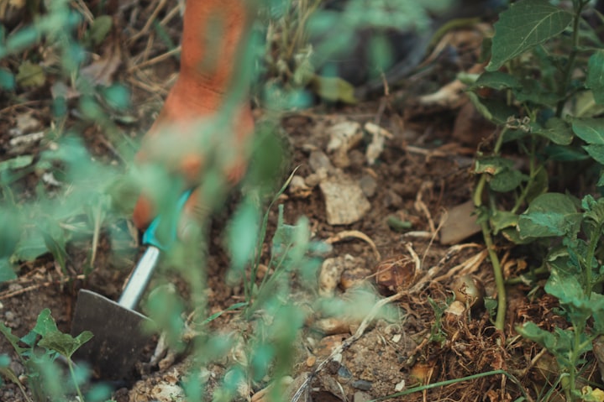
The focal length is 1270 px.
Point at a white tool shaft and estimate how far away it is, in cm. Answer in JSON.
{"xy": [139, 278], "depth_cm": 126.2}
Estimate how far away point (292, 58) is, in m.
1.499
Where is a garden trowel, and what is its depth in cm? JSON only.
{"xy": [121, 312], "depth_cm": 123.7}
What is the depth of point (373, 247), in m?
1.343
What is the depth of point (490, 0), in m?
1.640
